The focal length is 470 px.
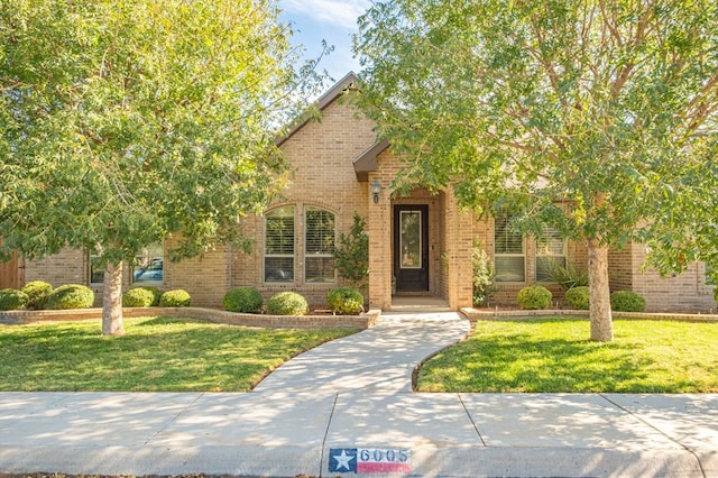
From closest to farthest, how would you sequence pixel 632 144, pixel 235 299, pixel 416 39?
pixel 632 144 → pixel 416 39 → pixel 235 299

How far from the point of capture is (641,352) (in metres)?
7.51

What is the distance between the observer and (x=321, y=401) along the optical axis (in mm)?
5457

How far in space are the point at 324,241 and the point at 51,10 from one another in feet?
27.6

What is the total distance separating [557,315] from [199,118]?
29.4 feet

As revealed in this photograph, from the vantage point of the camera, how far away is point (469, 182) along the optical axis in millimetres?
8531

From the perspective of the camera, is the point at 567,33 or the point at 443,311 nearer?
the point at 567,33

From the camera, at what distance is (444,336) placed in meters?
9.06

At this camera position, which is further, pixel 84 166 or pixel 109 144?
pixel 109 144

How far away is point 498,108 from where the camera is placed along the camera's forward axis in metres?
7.06

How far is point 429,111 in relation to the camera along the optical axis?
754 centimetres

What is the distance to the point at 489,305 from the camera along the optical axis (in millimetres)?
12562

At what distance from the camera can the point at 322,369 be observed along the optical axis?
22.5ft

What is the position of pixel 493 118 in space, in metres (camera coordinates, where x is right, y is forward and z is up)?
(2.12, 7.42, 1.91)

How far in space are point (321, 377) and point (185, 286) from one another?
316 inches

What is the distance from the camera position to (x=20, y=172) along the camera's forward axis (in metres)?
5.64

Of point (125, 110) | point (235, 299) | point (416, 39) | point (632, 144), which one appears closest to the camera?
point (632, 144)

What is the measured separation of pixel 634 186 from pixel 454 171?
394 centimetres

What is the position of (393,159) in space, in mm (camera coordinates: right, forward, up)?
(861, 11797, 1991)

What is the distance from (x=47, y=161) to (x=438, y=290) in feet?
36.4

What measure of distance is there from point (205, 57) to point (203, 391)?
5291mm

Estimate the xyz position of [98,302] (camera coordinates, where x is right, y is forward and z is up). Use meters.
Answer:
(-7.53, 13.53, -1.83)
